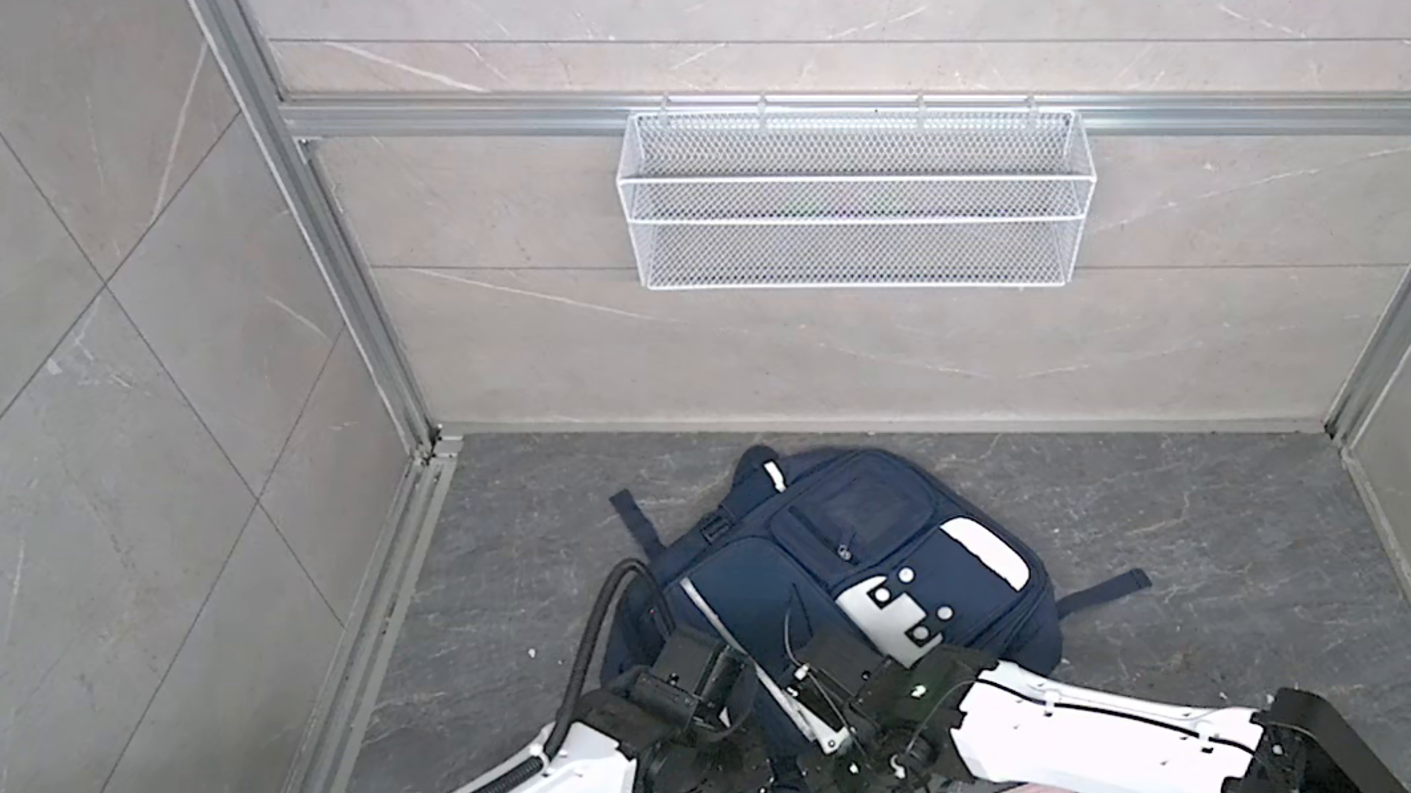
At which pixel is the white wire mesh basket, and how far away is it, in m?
(1006, 205), 0.906 m
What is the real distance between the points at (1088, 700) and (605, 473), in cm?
77.1
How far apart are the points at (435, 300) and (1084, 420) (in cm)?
81.4
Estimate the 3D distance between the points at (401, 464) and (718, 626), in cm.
56.6
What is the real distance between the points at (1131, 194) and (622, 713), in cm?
74.9
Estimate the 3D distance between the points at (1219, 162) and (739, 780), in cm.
77.4
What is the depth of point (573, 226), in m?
1.042
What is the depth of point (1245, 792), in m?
0.483
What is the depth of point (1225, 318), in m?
1.154
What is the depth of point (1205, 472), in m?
1.195
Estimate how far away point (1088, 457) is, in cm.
121.0
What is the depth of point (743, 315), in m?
1.139
